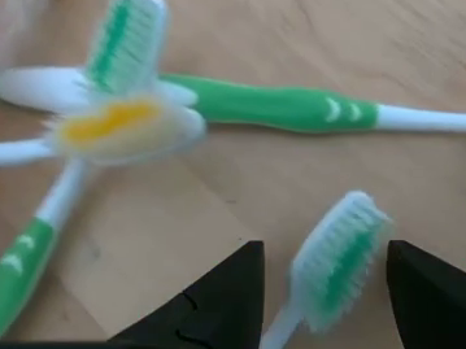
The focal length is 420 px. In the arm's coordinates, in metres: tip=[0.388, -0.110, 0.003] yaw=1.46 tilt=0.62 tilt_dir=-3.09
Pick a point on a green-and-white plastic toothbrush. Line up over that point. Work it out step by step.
Green-and-white plastic toothbrush: pixel (134, 26)
Going straight down, the gripper lands at: (325, 256)
Gap right in the image ≈ -0.045 m
Gap up in the image ≈ 0.054 m
Image right, in the arm's axes = (cos(yaw), sin(yaw)) = (cos(1.46), sin(1.46)) = (0.111, 0.994)
Image up, in the arm's axes = (-sin(yaw), cos(yaw)) = (-0.994, 0.111)
Move = gap right × image right + gap up × image up = -0.045 × (0.111, 0.994) + 0.054 × (-0.994, 0.111) = (-0.059, -0.039) m
Target = tip + move = (0.388, -0.110) + (-0.059, -0.039) = (0.329, -0.149) m
Distance to move = √((-0.059)² + (-0.039)²) = 0.071 m
Lined up before the move (within 0.02 m)? 0.071 ≥ 0.02, so no
